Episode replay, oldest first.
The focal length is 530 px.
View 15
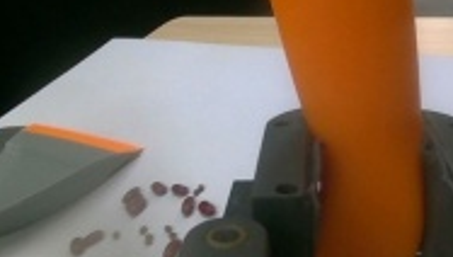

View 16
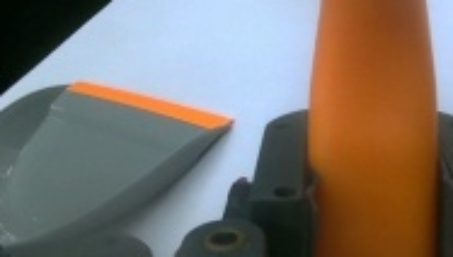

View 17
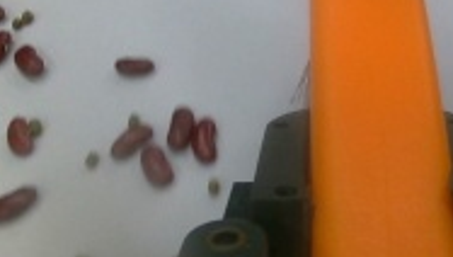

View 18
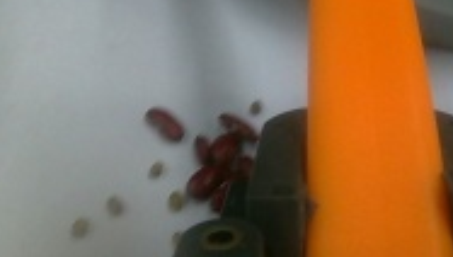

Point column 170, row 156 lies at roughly 7.3 inches from the camera.
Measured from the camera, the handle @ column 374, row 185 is 3.0 inches away.
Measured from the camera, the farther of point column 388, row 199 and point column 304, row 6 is point column 304, row 6.
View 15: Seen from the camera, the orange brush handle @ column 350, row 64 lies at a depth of 3.2 inches.
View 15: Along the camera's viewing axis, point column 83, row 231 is 15.6 inches out.
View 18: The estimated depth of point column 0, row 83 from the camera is 7.9 inches.
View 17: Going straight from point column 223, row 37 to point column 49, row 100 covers 2.7 inches.
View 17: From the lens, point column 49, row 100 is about 8.2 inches away.
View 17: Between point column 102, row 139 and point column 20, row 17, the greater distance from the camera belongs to point column 20, row 17.
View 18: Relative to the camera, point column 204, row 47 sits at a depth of 8.6 inches.
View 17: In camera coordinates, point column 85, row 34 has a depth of 8.9 inches.
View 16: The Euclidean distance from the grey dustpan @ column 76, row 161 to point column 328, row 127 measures 13.1 inches.
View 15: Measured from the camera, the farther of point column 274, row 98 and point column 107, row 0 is point column 107, row 0.
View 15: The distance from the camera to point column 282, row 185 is 3.0 inches.
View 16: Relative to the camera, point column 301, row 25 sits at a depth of 15.9 inches.
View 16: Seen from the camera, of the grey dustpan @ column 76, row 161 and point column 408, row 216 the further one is the grey dustpan @ column 76, row 161.
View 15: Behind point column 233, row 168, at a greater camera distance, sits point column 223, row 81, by 4.7 inches.
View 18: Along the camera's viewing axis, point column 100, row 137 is 7.4 inches out.
